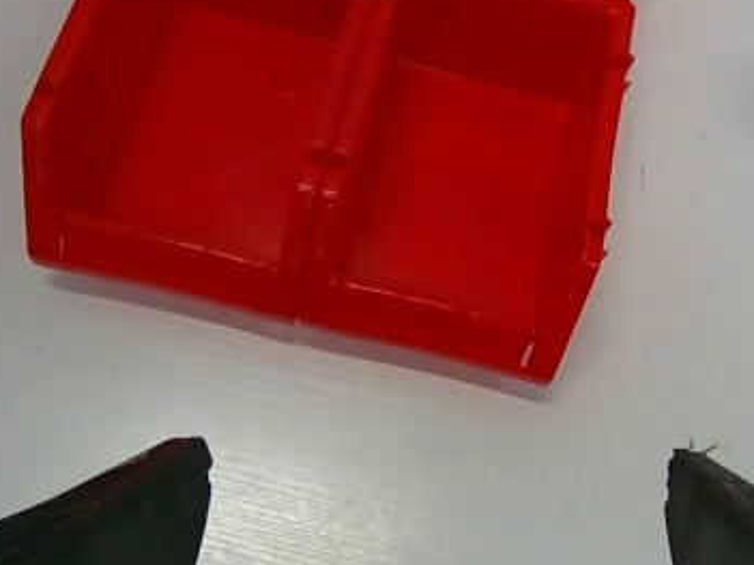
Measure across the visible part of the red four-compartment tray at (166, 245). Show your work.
Actual size ≈ 24.1 cm
Opposite edges: (56, 39), (619, 119)
Size in pixels = √((619 - 56)² + (119 - 39)²) = 569 px
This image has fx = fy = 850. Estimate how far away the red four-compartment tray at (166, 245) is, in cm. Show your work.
Distance from the camera = focal length × actual size / size in pixels = 850 × 24.1 / 569 = 36.0 cm
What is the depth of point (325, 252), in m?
0.356
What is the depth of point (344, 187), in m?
0.346
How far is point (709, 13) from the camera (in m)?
0.500
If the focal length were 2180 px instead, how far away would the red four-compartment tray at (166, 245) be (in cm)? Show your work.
Distance from the camera = focal length × actual size / size in pixels = 2180 × 24.1 / 569 = 92.3 cm
